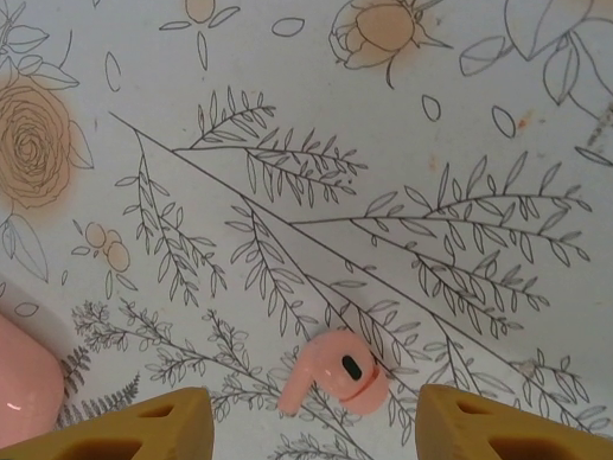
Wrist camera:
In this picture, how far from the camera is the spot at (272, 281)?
about 0.127 m
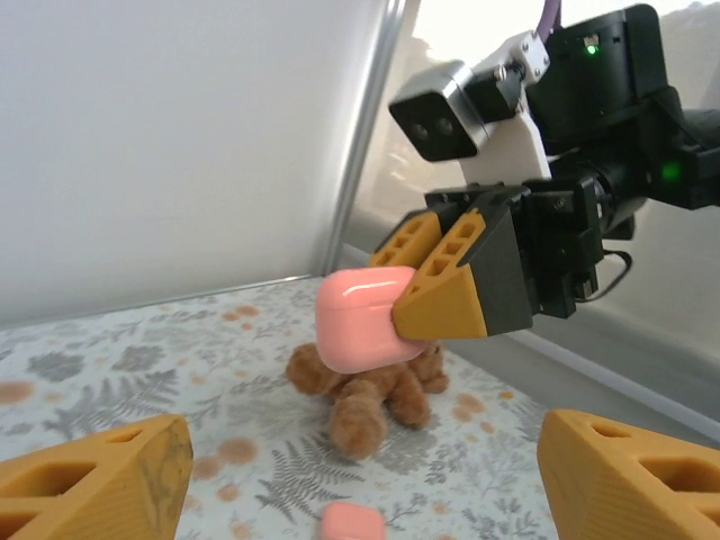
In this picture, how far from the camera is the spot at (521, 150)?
about 0.222 m
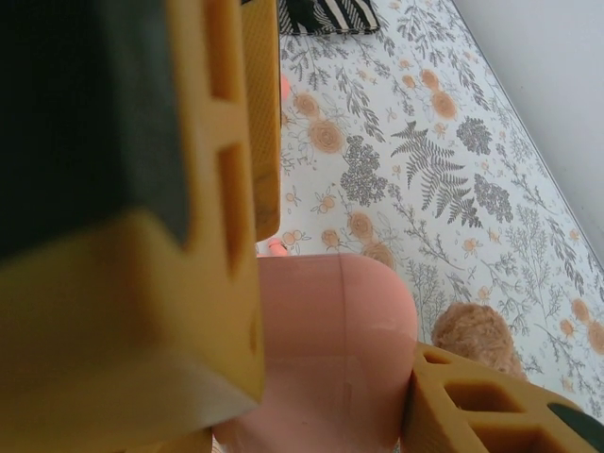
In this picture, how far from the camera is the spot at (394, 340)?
about 0.064 m
